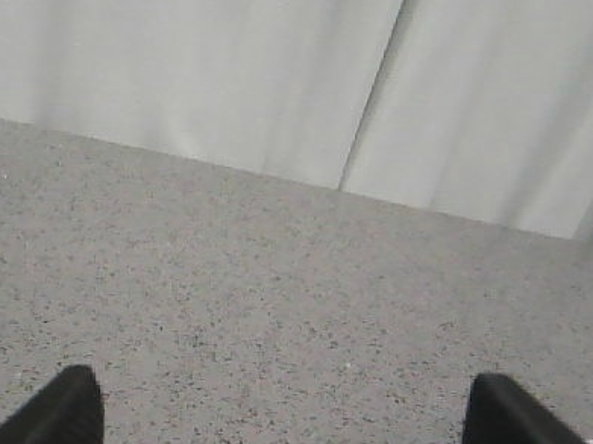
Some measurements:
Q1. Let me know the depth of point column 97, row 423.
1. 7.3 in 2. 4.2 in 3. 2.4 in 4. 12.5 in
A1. 2

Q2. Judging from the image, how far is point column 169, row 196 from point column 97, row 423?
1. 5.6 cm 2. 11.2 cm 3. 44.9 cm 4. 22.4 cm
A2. 3

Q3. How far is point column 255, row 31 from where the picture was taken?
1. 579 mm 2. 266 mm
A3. 1

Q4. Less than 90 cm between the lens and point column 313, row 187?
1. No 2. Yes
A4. 2

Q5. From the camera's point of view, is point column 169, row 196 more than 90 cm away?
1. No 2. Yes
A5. 1

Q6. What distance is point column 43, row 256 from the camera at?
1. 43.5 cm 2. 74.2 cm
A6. 1

